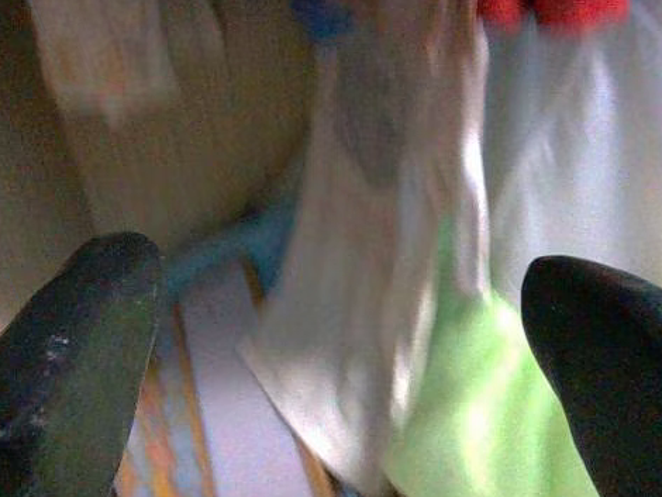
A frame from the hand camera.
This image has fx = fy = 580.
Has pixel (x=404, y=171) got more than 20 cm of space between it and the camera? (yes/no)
Yes.
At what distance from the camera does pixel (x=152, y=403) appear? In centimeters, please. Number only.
59.8
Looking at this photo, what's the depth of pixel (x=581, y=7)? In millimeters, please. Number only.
187
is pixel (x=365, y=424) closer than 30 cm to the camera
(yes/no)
No.
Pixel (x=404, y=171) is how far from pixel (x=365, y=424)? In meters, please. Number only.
0.214
